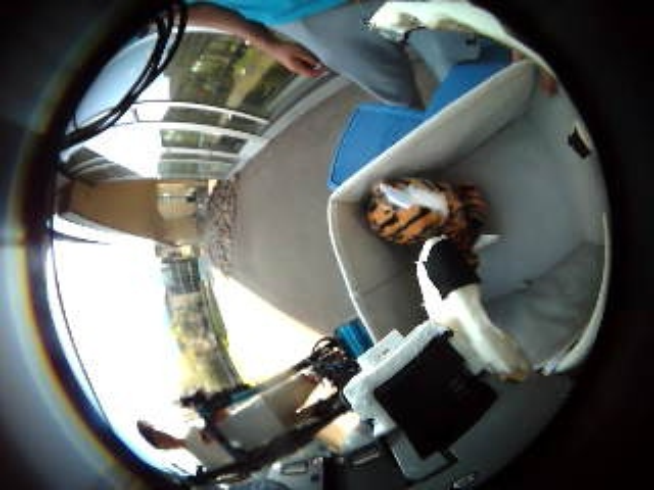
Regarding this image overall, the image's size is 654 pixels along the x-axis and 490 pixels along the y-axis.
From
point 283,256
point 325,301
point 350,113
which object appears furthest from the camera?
point 283,256

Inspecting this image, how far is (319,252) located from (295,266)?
0.503 metres

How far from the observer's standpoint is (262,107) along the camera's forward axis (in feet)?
5.220

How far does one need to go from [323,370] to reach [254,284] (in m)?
2.945

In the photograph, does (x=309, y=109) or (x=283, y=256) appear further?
(x=283, y=256)

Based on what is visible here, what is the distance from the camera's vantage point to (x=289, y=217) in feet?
6.301

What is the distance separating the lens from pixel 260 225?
258.8cm

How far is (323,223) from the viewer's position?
1.497 meters

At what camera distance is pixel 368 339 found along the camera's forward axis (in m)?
0.380

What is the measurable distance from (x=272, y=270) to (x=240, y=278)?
2205 mm

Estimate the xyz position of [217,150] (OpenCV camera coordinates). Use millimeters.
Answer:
(-2120, -1793, 2380)

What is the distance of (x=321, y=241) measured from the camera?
5.048ft

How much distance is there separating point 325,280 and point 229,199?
3986 millimetres

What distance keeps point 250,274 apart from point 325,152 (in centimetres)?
293.9

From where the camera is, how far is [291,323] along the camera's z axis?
2.110m

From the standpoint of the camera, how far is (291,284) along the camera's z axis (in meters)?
2.017

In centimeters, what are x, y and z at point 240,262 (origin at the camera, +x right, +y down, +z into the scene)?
(-220.5, 56.6, 370.1)

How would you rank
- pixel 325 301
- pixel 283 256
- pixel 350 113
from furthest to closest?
pixel 283 256 → pixel 325 301 → pixel 350 113

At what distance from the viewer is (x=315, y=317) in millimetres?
1706

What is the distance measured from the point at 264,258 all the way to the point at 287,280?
745 mm

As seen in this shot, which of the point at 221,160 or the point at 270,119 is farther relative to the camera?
the point at 221,160

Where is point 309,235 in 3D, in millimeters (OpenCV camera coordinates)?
(-167, -52, 1665)

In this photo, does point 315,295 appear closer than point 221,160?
Yes
